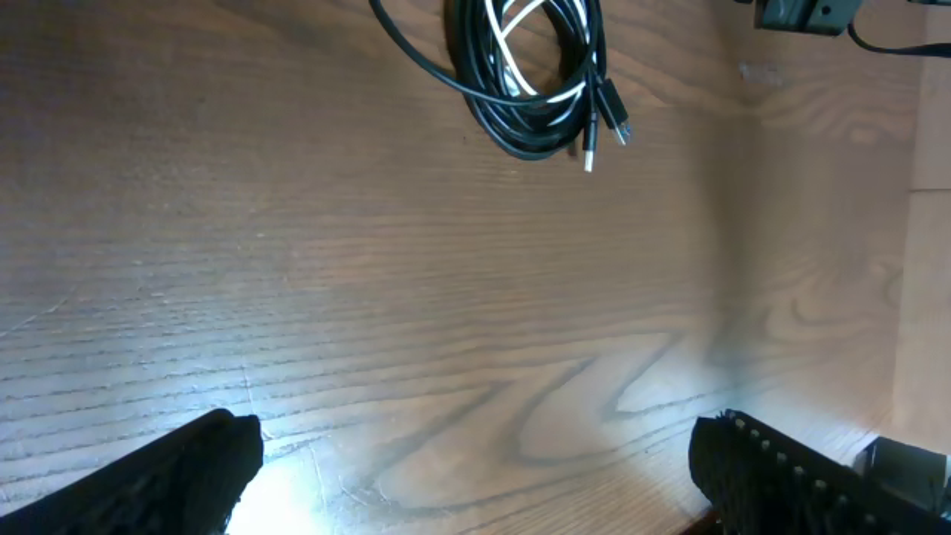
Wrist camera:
L/R of the black USB plug located at (612, 110) w.r.t. gripper - Right.
wrist cam up-down from the gripper axis to the black USB plug located at (612, 110) - Up by 28 mm.
viewer distance to the black USB plug located at (612, 110) - 300 mm.
